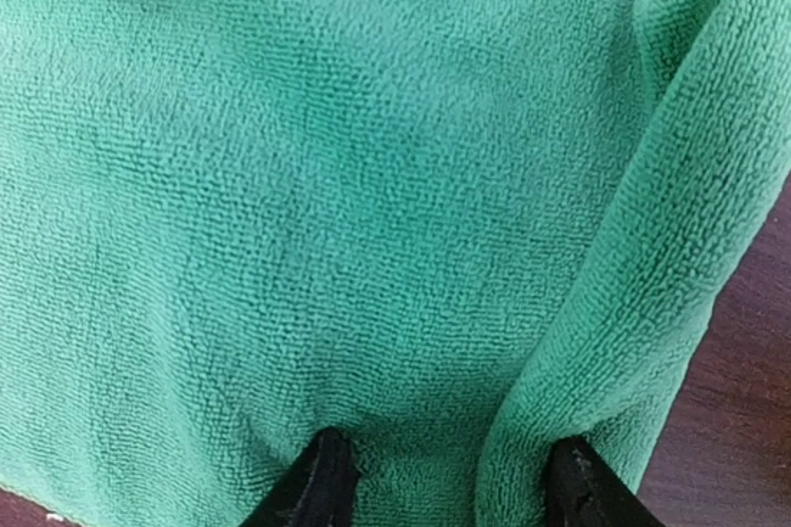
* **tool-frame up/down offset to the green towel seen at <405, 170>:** Up 2 in.
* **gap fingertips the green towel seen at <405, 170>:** 2 in.
